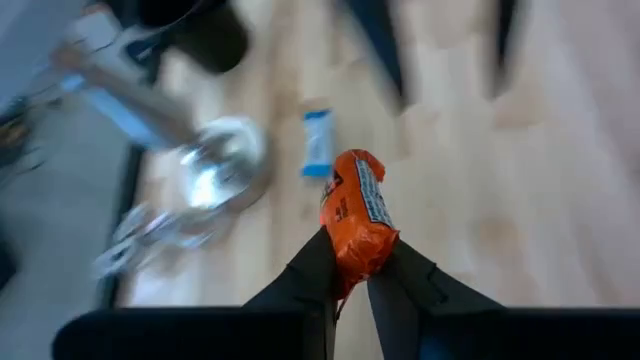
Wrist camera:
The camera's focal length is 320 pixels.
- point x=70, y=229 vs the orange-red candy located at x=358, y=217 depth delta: 1676mm
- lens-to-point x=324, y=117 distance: 404mm
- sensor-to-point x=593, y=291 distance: 265mm
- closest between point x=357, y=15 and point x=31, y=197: point x=357, y=15
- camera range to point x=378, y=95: 402mm
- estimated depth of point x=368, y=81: 414mm
